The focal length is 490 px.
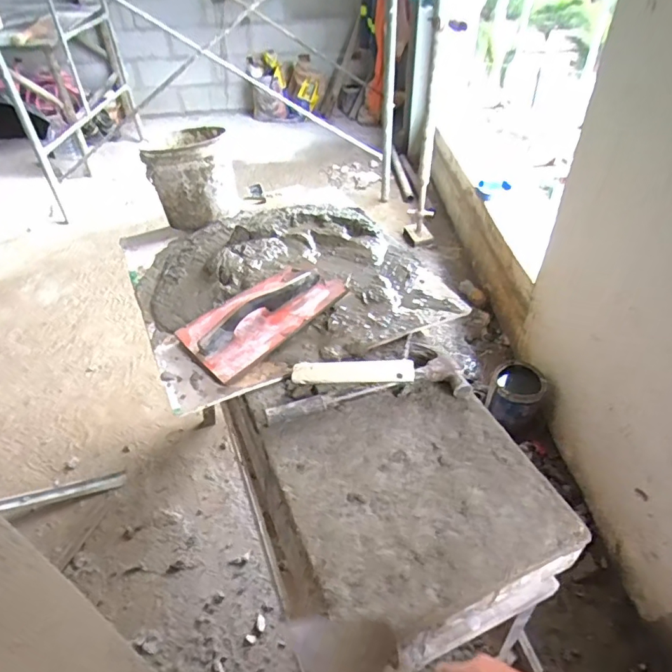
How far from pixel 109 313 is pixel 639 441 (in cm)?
213.6

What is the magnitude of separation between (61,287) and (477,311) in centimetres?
203.6

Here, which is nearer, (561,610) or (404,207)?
(561,610)

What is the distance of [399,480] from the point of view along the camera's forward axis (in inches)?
27.07

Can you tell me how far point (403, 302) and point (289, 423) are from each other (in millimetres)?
349

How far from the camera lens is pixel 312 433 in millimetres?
744

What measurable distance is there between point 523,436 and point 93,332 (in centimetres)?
183.0

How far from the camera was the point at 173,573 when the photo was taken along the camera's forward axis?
1.411 metres

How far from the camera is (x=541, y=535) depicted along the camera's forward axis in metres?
0.617

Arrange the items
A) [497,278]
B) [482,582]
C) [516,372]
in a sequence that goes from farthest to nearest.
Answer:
[497,278] > [516,372] > [482,582]

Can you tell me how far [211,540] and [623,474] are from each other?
1.164 m

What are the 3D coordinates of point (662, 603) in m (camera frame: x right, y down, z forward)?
(0.761, 0.624, 1.152)

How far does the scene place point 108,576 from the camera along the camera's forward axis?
144.3 centimetres

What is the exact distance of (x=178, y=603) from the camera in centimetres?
135.5

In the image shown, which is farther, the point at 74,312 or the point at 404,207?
the point at 404,207

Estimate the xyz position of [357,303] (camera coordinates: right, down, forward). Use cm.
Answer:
(4.2, -6.2, 95.5)

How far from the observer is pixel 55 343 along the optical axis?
217.3 centimetres

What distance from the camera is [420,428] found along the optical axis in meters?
0.754

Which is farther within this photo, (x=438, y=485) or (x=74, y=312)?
(x=74, y=312)

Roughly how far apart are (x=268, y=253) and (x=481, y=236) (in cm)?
145.0

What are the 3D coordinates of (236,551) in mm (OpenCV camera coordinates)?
(-289, 626, 1439)

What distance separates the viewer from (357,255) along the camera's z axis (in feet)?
3.523

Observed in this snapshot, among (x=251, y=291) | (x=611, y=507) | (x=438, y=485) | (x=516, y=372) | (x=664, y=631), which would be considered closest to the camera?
(x=438, y=485)
